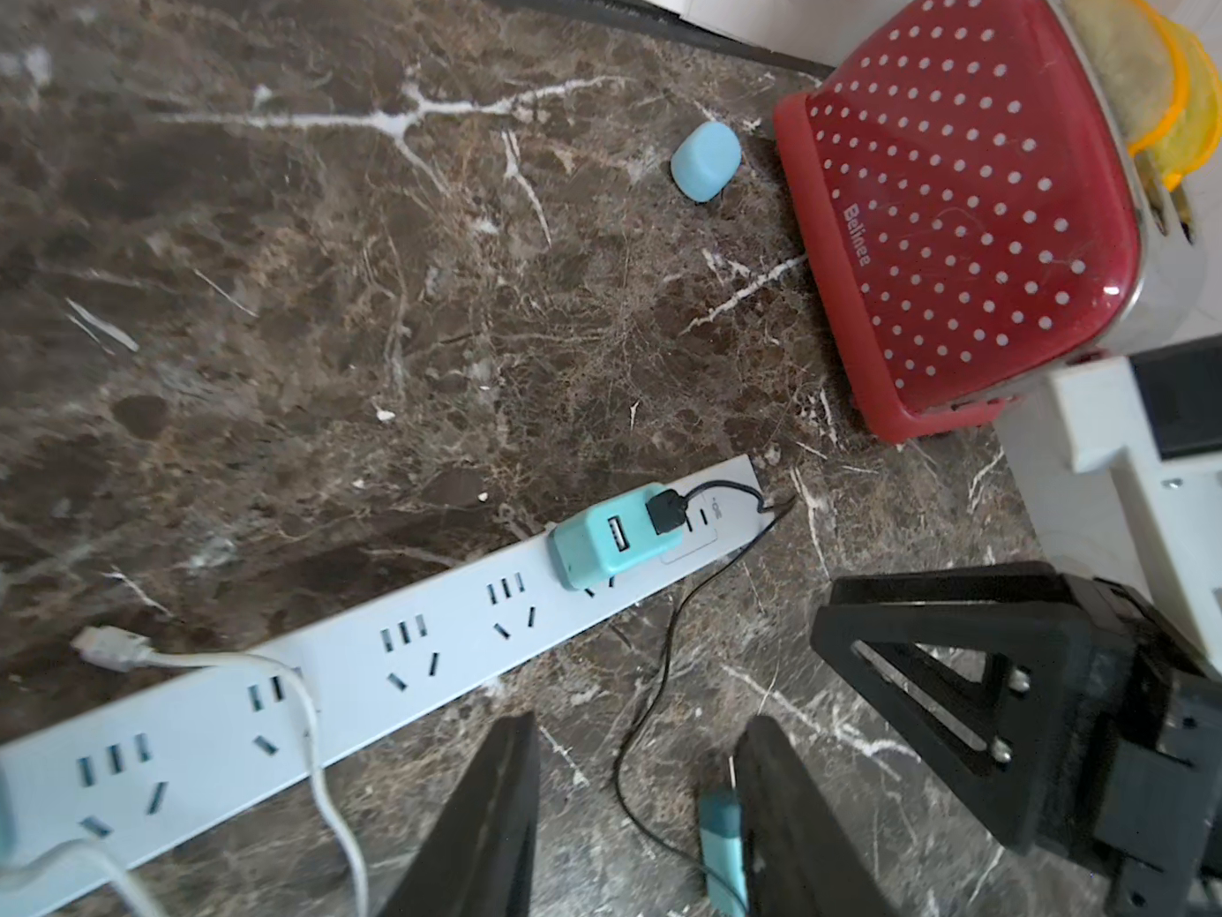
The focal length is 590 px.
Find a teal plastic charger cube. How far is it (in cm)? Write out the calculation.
Position in the image: (707, 156)
Endpoints: (680, 187), (734, 133)
Size in the image = √((734 − 680)² + (187 − 133)²) = 76 px
Physical size ≈ 5.5 cm
Depth = focal length × physical size / size in the image = 590 × 5.5 / 76 = 42.7 cm
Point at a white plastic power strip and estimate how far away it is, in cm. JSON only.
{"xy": [172, 759], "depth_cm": 17.8}
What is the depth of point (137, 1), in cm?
26.3
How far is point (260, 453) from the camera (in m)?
0.240
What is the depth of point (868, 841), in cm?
35.0
